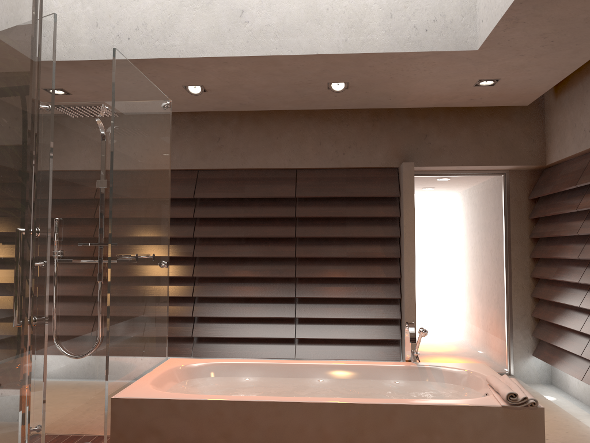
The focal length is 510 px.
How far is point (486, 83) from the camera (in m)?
3.933
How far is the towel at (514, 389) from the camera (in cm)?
246.8
